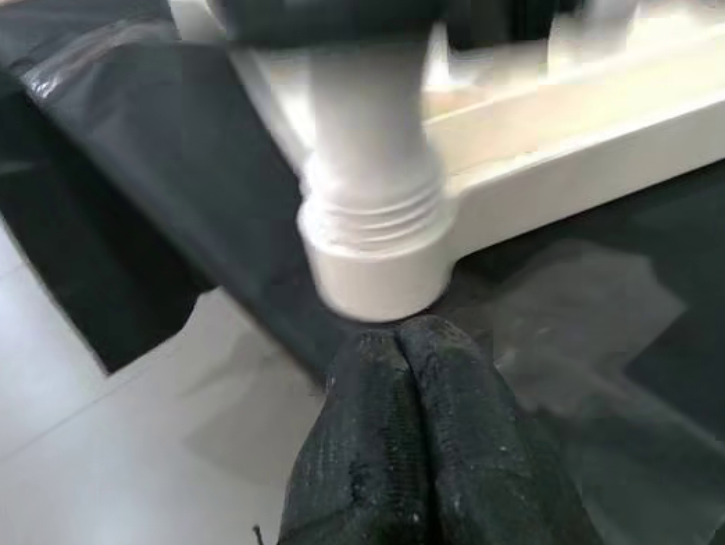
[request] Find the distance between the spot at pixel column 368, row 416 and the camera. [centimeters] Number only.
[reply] 6.6
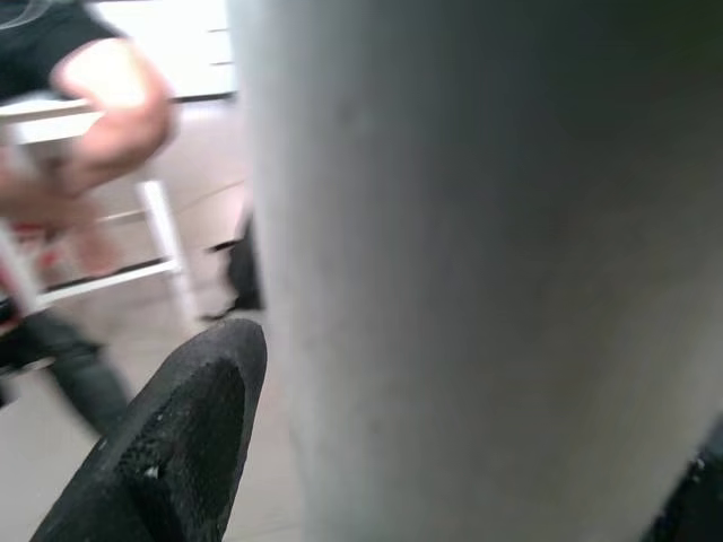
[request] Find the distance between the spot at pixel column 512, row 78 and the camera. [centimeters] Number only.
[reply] 4.4
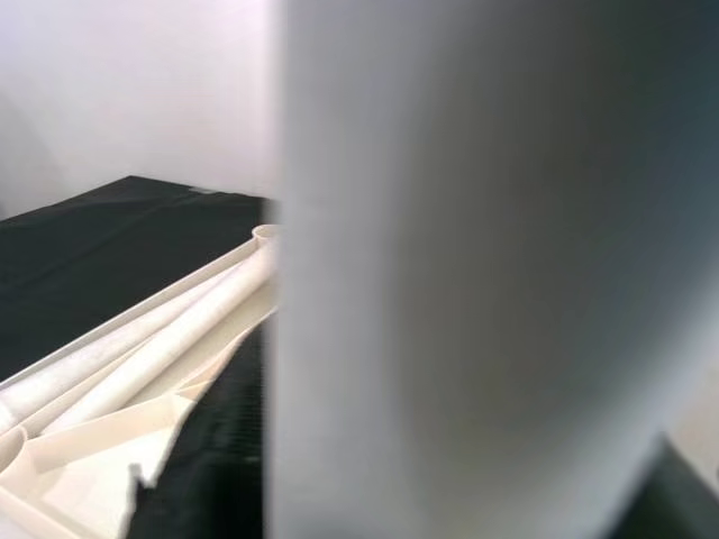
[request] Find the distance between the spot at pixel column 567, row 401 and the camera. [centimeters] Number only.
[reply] 6.0
